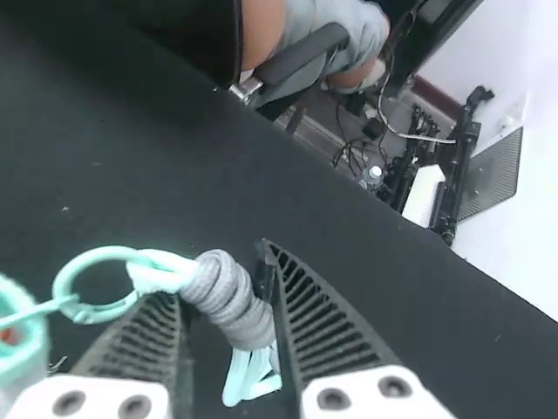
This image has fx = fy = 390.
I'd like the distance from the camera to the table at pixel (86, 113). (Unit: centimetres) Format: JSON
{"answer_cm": 36.7}
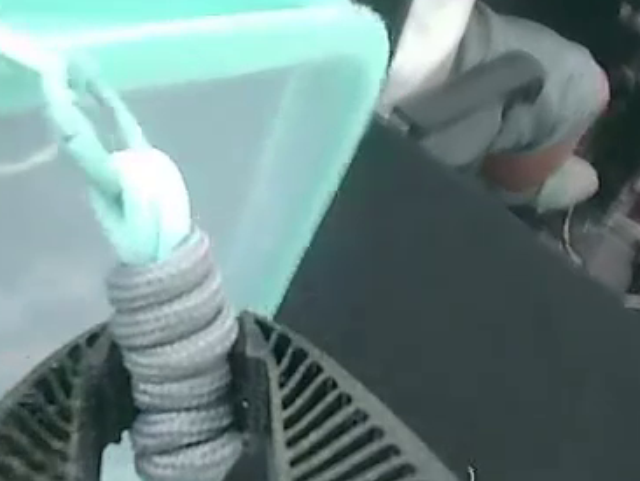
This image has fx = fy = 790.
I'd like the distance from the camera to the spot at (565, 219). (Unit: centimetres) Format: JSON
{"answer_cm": 202.0}
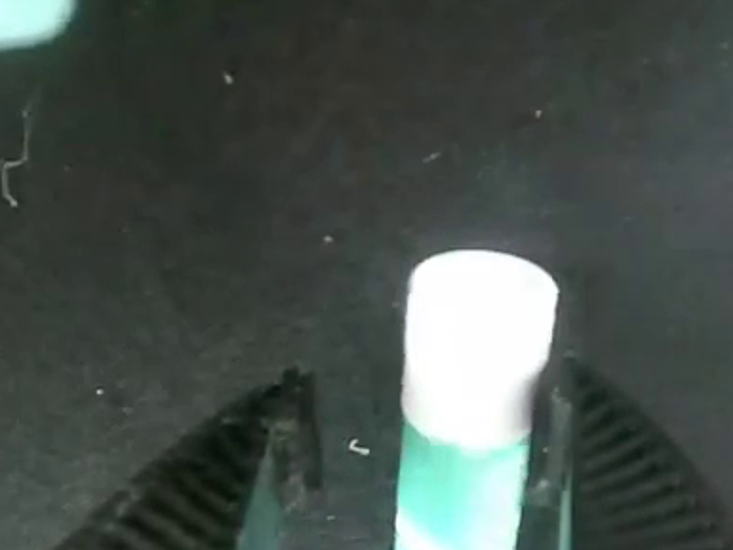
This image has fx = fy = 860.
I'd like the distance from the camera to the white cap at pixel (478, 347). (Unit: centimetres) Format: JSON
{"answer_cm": 12.4}
